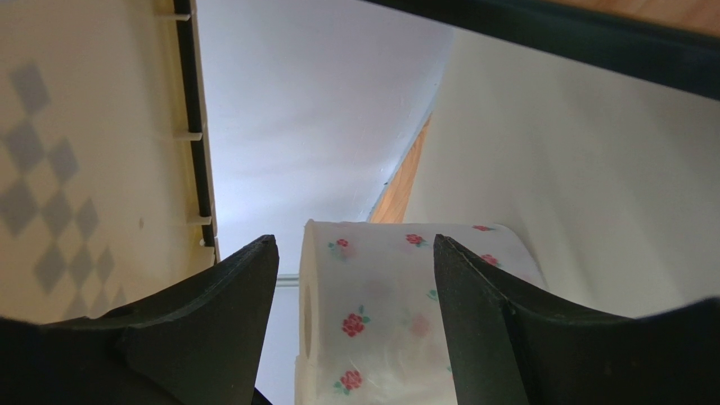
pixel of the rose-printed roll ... <379, 313>
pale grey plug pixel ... Not in this picture
